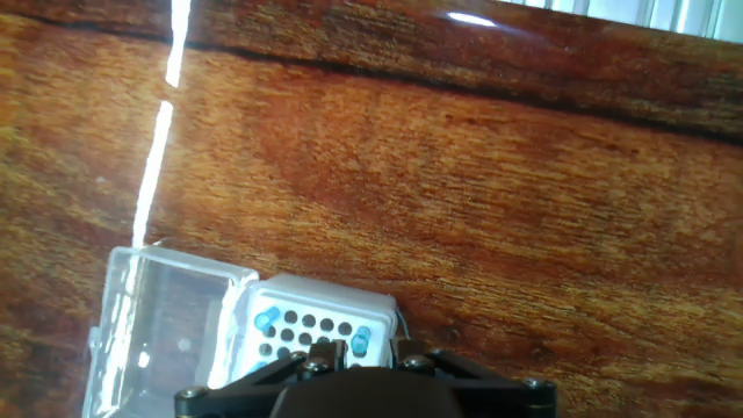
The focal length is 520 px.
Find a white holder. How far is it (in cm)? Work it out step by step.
Location: (310, 329)
Endpoints: (247, 324), (396, 317)
Size in pixels = √((396 − 247)² + (324 − 317)²) = 149 px
Real size ≈ 8.5 cm
Distance = focal length × real size / size in pixels = 520 × 8.5 / 149 = 29.7 cm
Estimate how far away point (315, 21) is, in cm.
35.1
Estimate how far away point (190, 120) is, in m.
0.359
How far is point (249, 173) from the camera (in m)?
0.357
